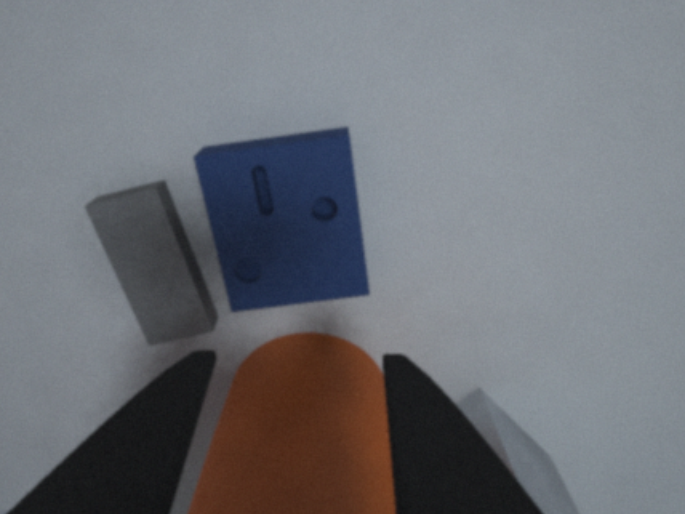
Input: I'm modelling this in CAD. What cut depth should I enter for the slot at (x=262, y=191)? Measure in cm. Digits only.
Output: 0.9
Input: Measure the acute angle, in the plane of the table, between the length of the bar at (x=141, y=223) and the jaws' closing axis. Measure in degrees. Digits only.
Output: 75
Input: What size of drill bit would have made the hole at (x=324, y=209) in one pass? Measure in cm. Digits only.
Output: 1.1
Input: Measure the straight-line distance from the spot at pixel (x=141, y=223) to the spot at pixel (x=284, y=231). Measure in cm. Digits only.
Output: 5.9
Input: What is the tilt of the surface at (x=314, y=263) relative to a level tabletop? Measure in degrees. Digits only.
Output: 0
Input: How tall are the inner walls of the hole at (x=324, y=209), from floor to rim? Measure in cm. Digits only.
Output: 0.8
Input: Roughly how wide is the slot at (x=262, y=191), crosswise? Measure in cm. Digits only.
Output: 0.6
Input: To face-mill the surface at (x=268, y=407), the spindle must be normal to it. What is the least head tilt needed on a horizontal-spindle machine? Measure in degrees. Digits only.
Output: 2
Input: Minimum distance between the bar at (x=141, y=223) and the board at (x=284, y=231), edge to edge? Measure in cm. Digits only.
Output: 1.2
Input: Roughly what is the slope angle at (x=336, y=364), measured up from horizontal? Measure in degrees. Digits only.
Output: 87
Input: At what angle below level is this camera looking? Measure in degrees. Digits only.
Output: 65
